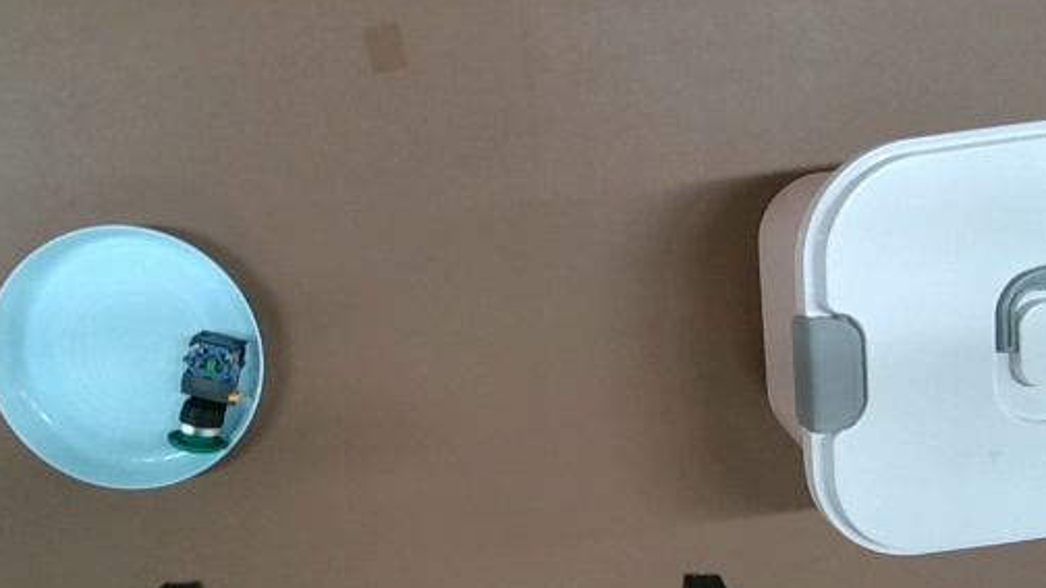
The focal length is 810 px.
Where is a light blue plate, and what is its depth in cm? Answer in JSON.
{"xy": [94, 321], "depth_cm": 55.7}
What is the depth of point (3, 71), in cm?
52.9
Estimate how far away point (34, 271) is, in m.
0.541
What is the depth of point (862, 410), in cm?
44.1
